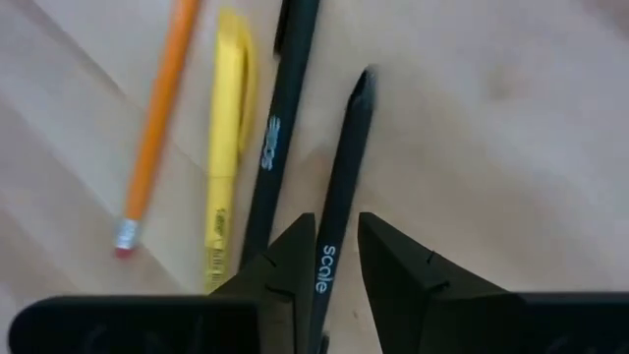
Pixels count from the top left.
Question: Which of the yellow capped pen at (228, 177) or the pink eraser at (124, 252) could be slid left, as the camera sees it, without getting any closer to the other?
Answer: the pink eraser

Question: A robot computes the horizontal offset from the pink eraser at (124, 252) to the yellow capped pen at (228, 177) in image pixels, with x increasing rightward. Is that offset negative or positive?
Answer: positive

